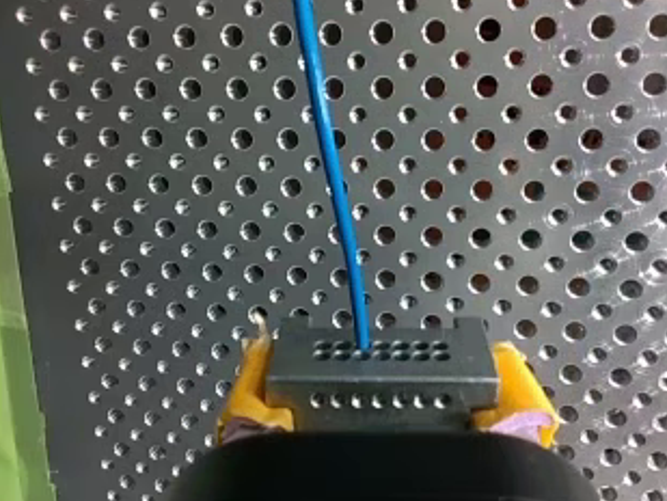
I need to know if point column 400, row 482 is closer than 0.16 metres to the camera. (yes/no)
yes
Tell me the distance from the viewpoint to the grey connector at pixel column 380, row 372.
0.112 metres
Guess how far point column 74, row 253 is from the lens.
0.313 metres
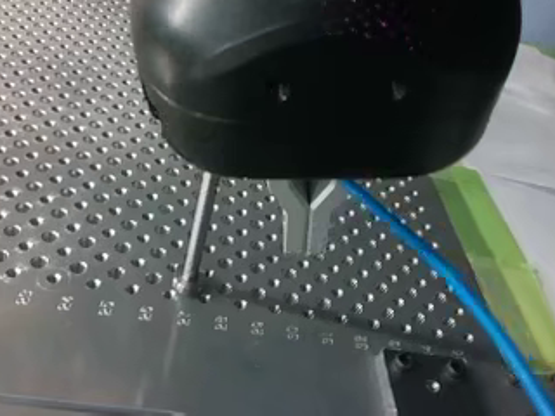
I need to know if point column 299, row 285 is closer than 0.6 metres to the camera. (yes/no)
yes
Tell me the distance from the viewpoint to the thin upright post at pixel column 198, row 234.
0.266 metres
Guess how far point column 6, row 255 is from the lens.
0.278 metres
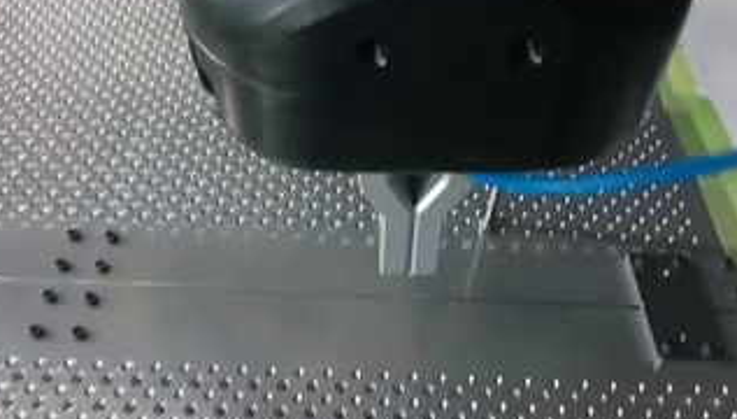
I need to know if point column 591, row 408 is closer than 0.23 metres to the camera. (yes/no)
no
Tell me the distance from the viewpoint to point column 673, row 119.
0.705 metres
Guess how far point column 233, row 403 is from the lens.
0.470 metres
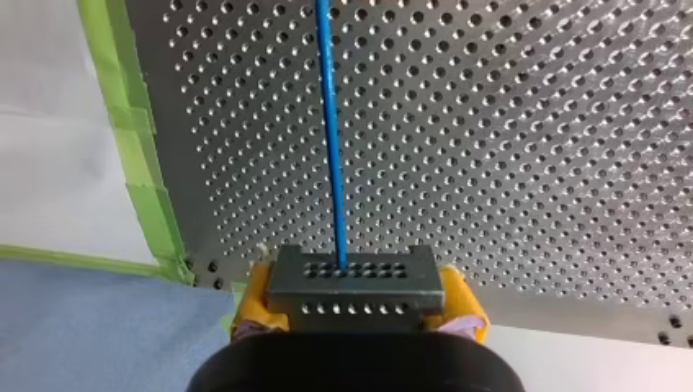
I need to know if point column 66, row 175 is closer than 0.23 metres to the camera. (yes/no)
no
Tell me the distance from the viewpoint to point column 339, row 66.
0.385 metres
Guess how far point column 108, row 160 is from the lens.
0.490 metres
